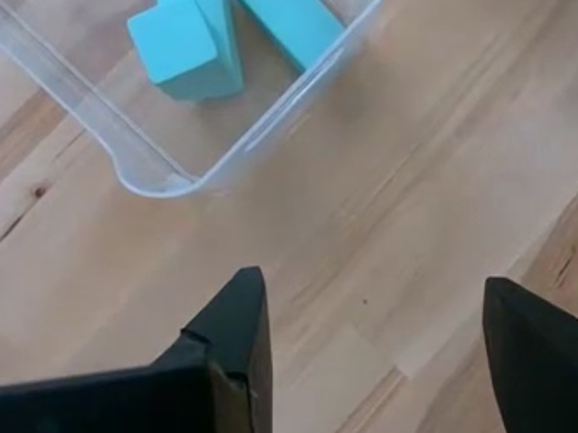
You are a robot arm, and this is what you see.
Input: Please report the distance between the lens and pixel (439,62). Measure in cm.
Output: That's 29 centimetres.
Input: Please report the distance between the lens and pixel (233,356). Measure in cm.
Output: That's 7 centimetres.
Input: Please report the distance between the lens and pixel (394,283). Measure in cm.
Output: That's 29 centimetres.
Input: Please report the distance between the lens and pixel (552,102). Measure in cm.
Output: That's 28 centimetres.
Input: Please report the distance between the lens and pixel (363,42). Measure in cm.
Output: That's 29 centimetres.
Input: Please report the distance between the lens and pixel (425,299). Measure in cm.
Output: That's 28 centimetres.
